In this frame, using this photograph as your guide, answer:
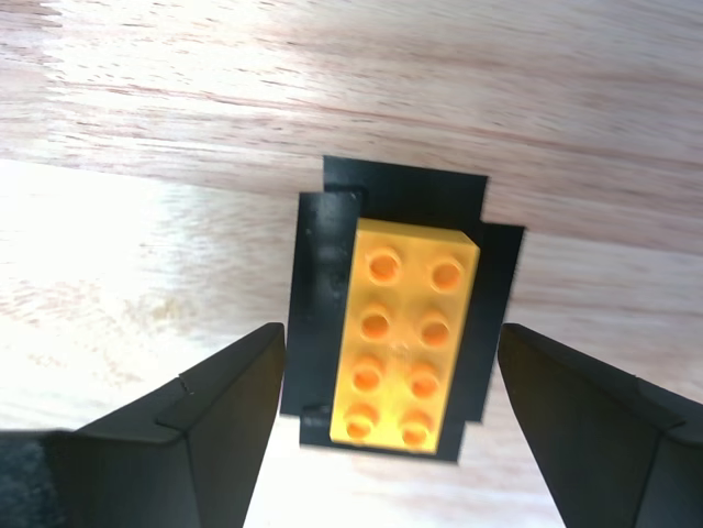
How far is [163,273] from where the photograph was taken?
140mm

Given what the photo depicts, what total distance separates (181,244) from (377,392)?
0.250 ft

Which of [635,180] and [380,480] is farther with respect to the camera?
[380,480]

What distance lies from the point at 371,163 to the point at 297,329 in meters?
0.06

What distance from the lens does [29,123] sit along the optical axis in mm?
129

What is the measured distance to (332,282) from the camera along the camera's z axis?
13.9 cm

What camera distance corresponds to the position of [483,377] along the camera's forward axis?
0.483 feet

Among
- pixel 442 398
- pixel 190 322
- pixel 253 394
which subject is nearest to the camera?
pixel 253 394

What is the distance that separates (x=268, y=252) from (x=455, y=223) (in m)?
0.06

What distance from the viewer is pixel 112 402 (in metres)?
0.15

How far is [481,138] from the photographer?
0.415ft

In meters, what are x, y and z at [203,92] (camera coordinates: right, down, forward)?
(-0.045, -0.050, 0.125)

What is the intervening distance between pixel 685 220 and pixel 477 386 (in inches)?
3.27

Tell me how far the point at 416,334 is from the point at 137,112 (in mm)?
104

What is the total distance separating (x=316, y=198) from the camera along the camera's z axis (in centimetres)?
13.2

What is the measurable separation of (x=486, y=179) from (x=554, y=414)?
0.07m

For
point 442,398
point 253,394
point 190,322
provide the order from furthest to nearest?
point 190,322, point 442,398, point 253,394

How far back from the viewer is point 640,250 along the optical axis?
0.13 meters

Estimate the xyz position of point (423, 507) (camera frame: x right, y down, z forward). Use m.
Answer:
(0.024, 0.092, 0.163)

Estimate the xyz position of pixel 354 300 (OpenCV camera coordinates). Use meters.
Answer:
(-0.001, 0.010, 0.118)

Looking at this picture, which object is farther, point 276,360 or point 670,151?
point 670,151

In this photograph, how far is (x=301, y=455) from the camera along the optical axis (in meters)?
0.16

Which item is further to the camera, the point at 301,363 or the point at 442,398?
the point at 301,363
